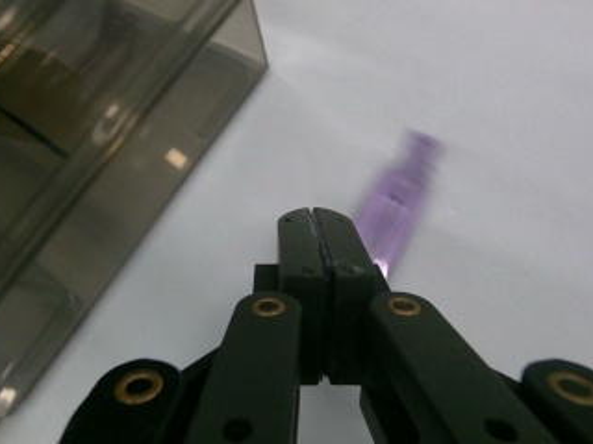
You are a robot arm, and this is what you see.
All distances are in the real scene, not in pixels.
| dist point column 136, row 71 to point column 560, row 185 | 5 in. |
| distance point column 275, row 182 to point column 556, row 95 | 4 in. |
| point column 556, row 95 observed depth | 5 in. |
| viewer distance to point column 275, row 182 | 5 in. |
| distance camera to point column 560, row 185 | 5 in. |
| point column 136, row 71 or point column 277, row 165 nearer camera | Point column 136, row 71. |
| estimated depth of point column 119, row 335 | 5 in. |
